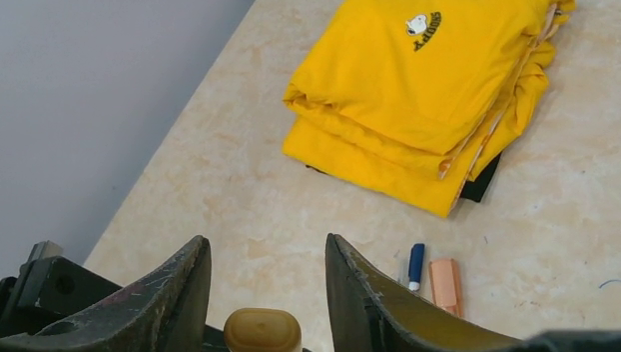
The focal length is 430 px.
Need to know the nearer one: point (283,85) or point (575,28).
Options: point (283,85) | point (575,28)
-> point (575,28)
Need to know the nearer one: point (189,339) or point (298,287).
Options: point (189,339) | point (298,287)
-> point (189,339)
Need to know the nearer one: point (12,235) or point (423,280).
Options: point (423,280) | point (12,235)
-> point (423,280)
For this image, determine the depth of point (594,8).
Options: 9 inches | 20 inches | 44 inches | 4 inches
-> 20 inches
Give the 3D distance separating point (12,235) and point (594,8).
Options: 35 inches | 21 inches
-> 35 inches
